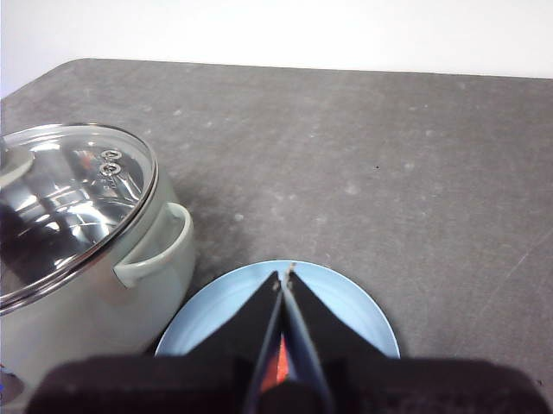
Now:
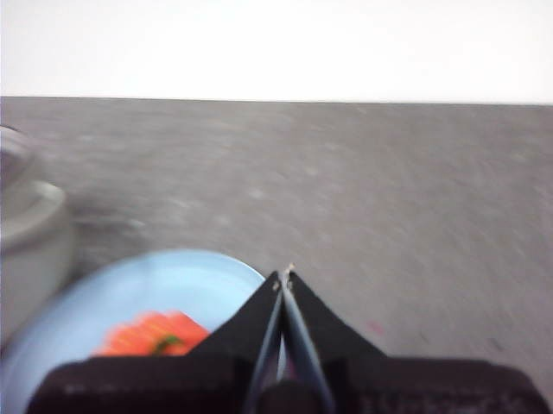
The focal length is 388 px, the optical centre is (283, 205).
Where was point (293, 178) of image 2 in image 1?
[388, 173]
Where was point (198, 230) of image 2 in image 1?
[296, 229]
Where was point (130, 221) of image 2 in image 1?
[233, 214]
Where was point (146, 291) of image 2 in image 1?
hidden
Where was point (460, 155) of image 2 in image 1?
out of view
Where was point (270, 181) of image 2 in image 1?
[364, 174]
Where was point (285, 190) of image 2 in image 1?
[381, 186]
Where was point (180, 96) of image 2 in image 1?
[262, 61]
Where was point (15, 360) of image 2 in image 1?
hidden
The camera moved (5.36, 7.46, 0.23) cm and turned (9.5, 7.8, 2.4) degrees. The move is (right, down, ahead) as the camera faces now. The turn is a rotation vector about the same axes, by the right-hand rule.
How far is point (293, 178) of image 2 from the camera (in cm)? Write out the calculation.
Same point in image 1: (388, 173)
Lens distortion: small
Without the rotation = (388, 173) rotated by (-9.5, -7.8, -2.4) degrees = (333, 234)
Shift in y = 234 − 178 = 56 px
Pixels from centre = 234 − 205 = 29 px
Depth = (focal length × move down − pixels from centre × move ahead) ÷ shift = (388 × 7.46 − 29 × 0.23) ÷ 56 = (2894.48 − 6.67) ÷ 56 = 2887.81 ÷ 56 = 51.6 cm
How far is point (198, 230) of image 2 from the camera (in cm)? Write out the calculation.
Same point in image 1: (296, 229)
Lens distortion: small
Without the rotation = (296, 229) rotated by (-9.5, -7.8, -2.4) degrees = (245, 296)
Shift in y = 296 − 230 = 66 px
Pixels from centre = 296 − 205 = 91 px
Depth = (focal length × move down − pixels from centre × move ahead) ÷ shift = (388 × 7.46 − 91 × 0.23) ÷ 66 = (2894.48 − 20.93) ÷ 66 = 2873.55 ÷ 66 = 43.5 cm
